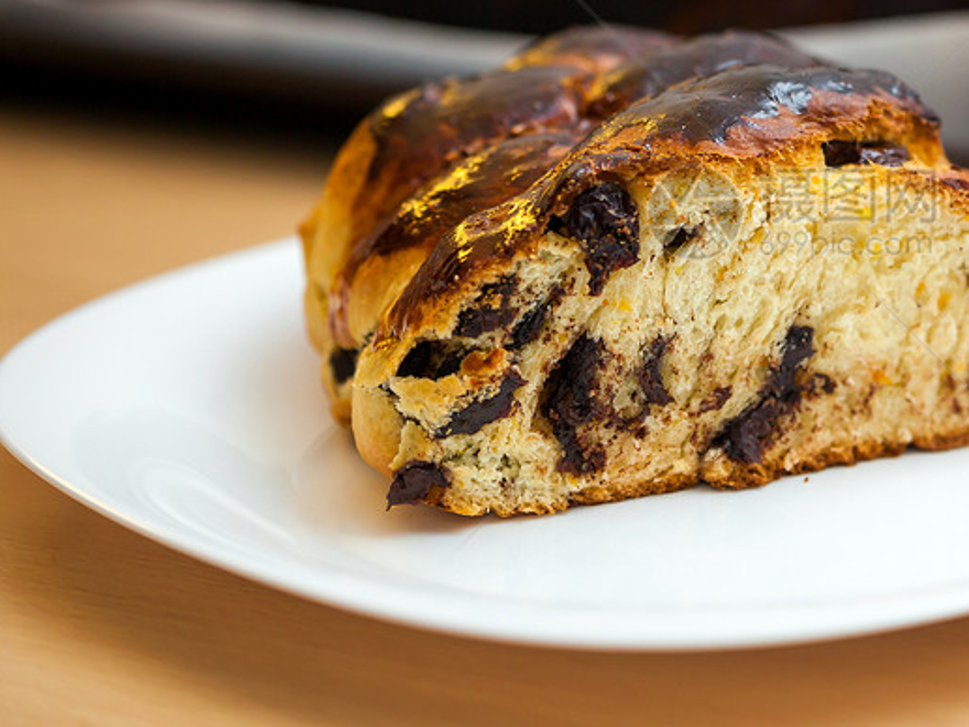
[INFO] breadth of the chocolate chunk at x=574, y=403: 8 mm.
